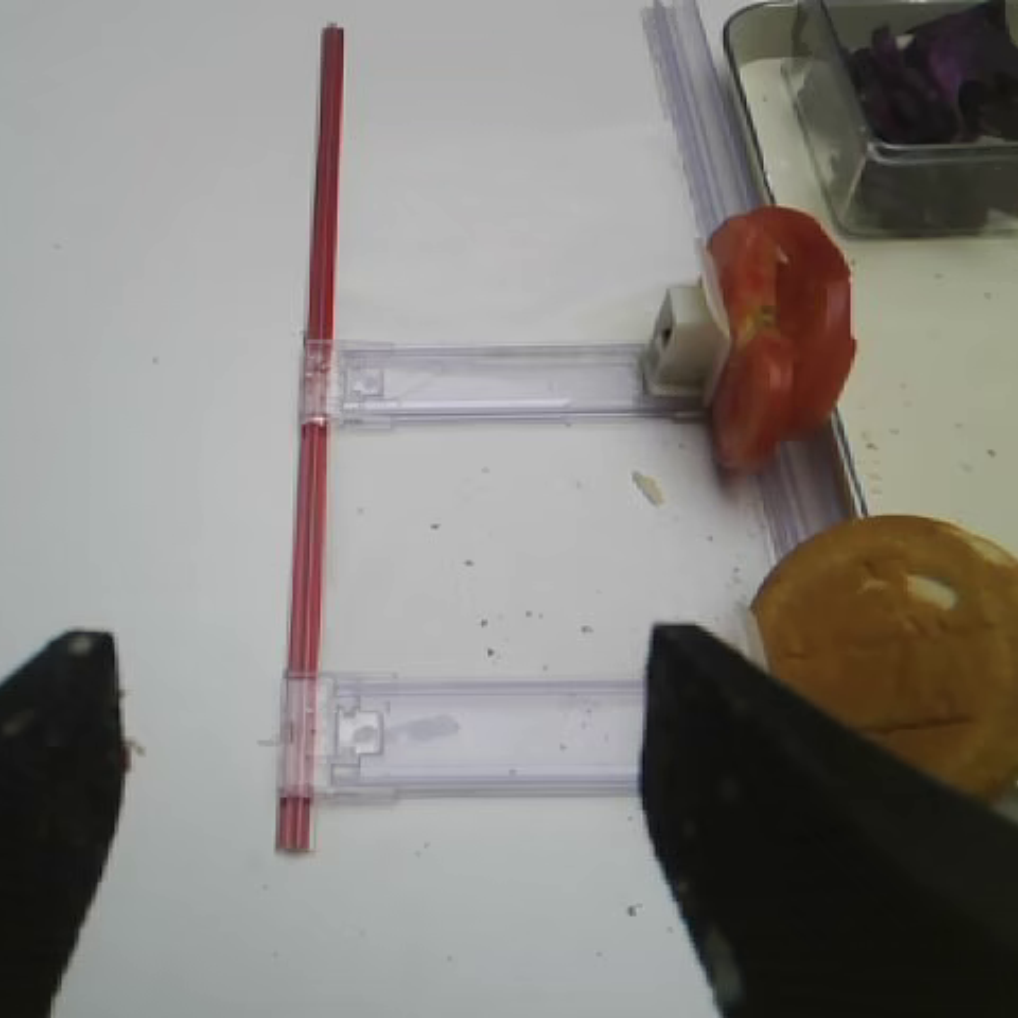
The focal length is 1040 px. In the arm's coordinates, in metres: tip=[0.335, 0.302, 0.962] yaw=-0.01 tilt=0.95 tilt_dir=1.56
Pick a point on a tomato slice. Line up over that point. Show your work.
Tomato slice: pixel (781, 270)
Spot straight below the gripper: (376, 958)
Gap right in the image: about 0.141 m
Gap up in the image: about 0.204 m
Image right, in the arm's axes = (cos(yaw), sin(yaw)) = (cos(-0.01), sin(-0.01)) = (1.000, -0.010)
Image up, in the arm's axes = (-sin(yaw), cos(yaw)) = (0.010, 1.000)
Move = gap right * image right + gap up * image up = 0.141 * (1.000, -0.010) + 0.204 * (0.010, 1.000) = (0.143, 0.203) m
Target = tip + move = (0.335, 0.302) + (0.143, 0.203) = (0.478, 0.505) m
Length of the move = sqrt(0.143^2 + 0.203^2) = 0.248 m
Lined up to begin with (within 0.02 m)? 0.248 >= 0.02, so no
